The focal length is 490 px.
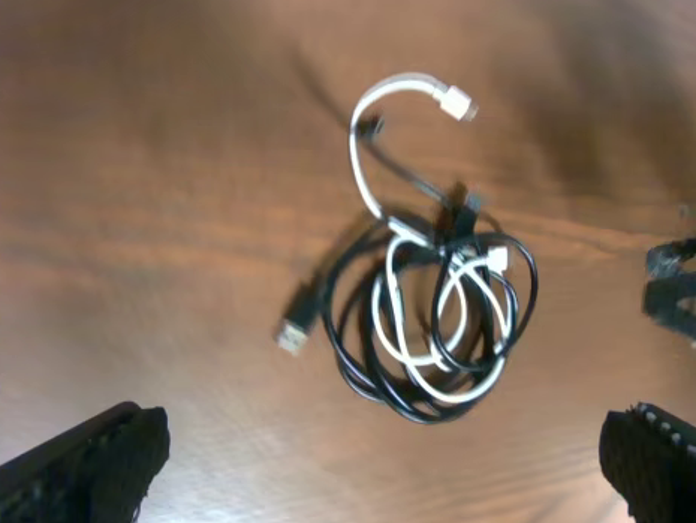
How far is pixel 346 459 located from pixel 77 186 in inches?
7.91

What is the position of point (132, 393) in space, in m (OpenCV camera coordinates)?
(-0.102, 0.062, 0.239)

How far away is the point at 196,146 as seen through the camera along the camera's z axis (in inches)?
10.07

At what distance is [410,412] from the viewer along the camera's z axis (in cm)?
29.7

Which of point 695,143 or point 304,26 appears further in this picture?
point 695,143

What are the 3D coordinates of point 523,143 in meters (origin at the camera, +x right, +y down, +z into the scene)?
(0.132, -0.089, 0.355)

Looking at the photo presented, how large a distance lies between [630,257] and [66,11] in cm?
42.9

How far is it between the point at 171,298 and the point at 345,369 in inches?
4.07

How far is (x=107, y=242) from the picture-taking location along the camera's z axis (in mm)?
237

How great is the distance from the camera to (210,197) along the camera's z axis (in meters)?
0.258

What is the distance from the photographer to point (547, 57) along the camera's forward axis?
1.215 feet

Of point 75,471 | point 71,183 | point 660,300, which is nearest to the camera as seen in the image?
point 75,471

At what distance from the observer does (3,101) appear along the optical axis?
222 millimetres

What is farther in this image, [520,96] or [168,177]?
[520,96]

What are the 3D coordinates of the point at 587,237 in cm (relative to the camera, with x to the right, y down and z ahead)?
(19.6, -2.0, 38.2)

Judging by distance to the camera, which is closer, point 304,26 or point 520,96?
point 304,26

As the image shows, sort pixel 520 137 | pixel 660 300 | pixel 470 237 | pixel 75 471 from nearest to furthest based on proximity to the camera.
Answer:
pixel 75 471 < pixel 660 300 < pixel 470 237 < pixel 520 137

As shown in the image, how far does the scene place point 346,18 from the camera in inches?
11.62

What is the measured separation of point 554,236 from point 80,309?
1.032 ft

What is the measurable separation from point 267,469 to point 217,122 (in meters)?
0.186

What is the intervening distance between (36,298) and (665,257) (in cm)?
34.2

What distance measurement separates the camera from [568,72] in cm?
38.0

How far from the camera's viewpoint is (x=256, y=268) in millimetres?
266
